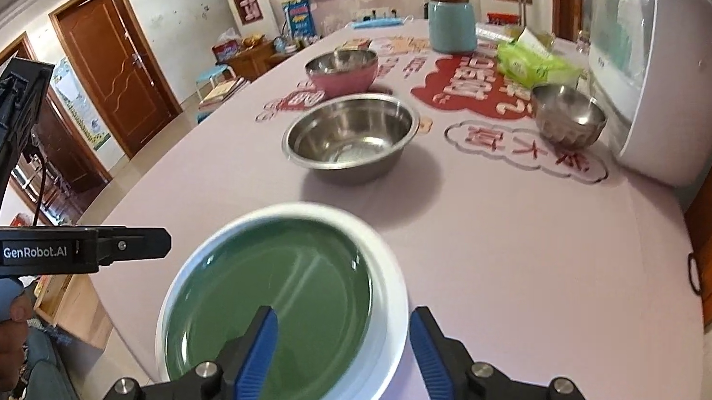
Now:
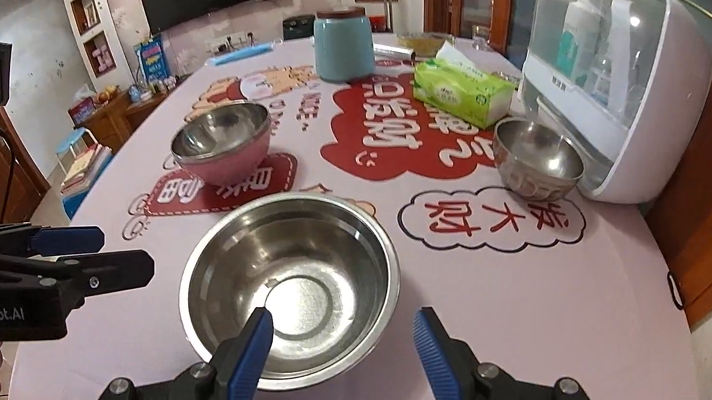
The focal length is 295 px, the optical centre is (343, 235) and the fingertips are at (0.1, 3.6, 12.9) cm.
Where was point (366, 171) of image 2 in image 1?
[437, 104]
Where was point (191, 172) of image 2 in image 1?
[317, 88]
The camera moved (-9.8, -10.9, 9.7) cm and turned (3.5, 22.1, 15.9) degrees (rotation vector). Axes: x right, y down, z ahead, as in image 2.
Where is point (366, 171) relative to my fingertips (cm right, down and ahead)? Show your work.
In image 1: (437, 104)
Lens distortion: too large to triangulate
Depth ≈ 32.1 cm
Right of the camera ≈ 2.6 cm
Down from the camera ≈ -7.1 cm
Offset = (right, down, depth) - fingertips = (2.6, -7.1, 32.1) - (0.1, 3.6, 12.9) = (2.5, -10.7, 19.2) cm
Between the fingers? no
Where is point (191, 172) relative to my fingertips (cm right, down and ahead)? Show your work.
In image 1: (317, 88)
Lens distortion: too large to triangulate
Depth ≈ 28.3 cm
Right of the camera ≈ -16.4 cm
Down from the camera ≈ -6.7 cm
Offset = (right, down, depth) - fingertips = (-16.4, -6.7, 28.3) - (0.1, 3.6, 12.9) = (-16.5, -10.3, 15.4) cm
Between the fingers? no
